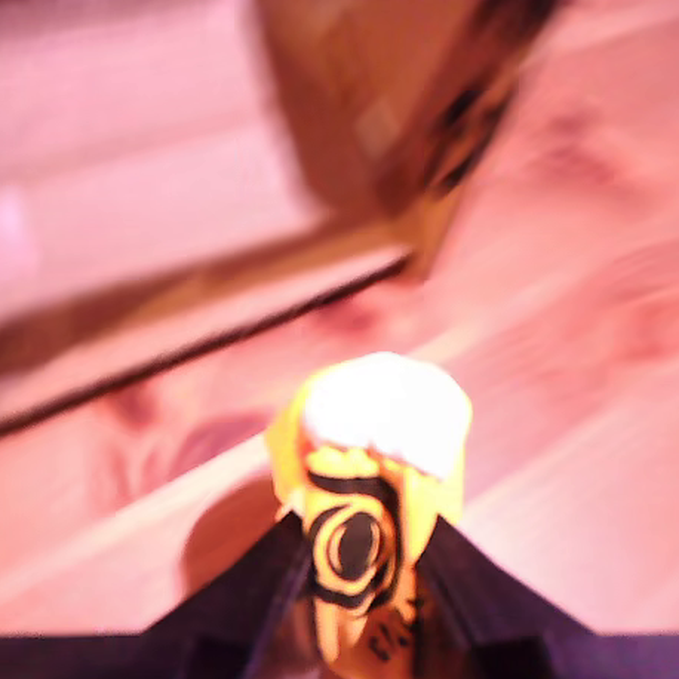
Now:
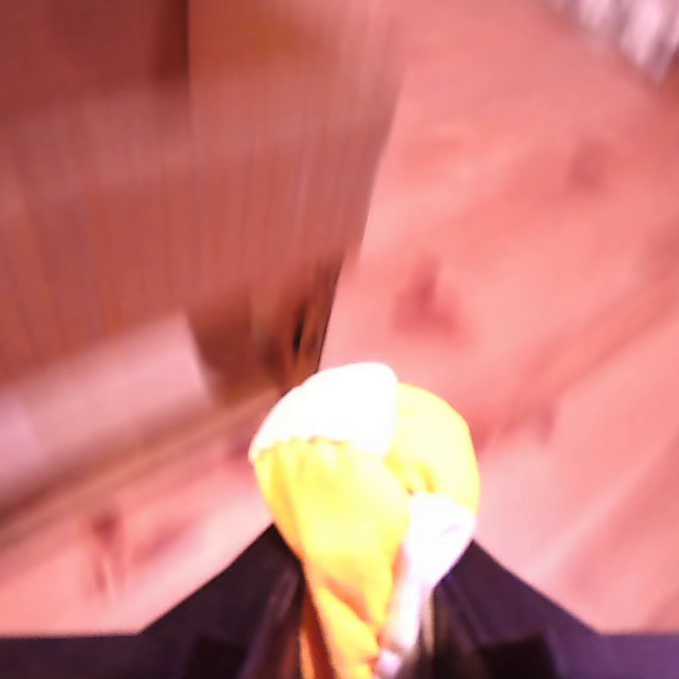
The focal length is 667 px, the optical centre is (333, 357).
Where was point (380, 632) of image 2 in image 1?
moved
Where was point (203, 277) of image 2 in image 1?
out of view
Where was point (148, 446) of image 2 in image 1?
[203, 283]
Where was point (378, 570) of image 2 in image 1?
moved
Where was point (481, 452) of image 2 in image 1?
[663, 355]
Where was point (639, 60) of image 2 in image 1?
out of view
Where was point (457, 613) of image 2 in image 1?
on the gripper
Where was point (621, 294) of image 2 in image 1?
out of view
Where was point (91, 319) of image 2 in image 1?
out of view
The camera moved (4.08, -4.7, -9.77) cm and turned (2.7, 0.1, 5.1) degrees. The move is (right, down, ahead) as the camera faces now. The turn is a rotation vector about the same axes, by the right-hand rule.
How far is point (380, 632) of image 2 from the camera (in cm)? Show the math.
Match in image 1: it moved, so can't triangulate
Depth by eye ≈ 8.2 cm
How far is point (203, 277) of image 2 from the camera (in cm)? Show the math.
Match in image 1: out of view, so can't triangulate
Depth by eye ≈ 19.2 cm
